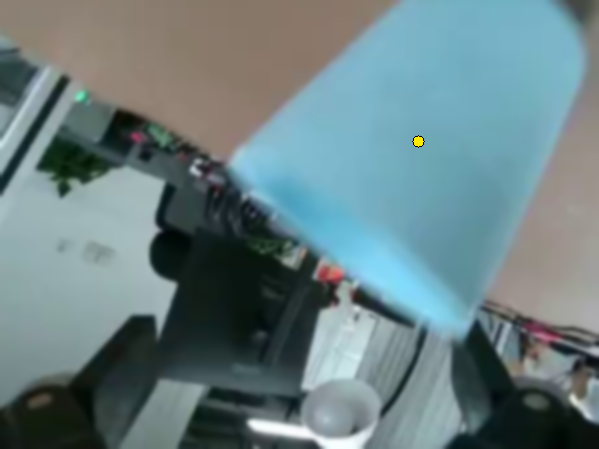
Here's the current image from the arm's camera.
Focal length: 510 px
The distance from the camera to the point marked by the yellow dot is 4.4 in.
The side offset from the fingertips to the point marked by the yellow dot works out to 1.1 in right.
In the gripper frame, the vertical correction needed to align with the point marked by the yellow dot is 2.4 in up.
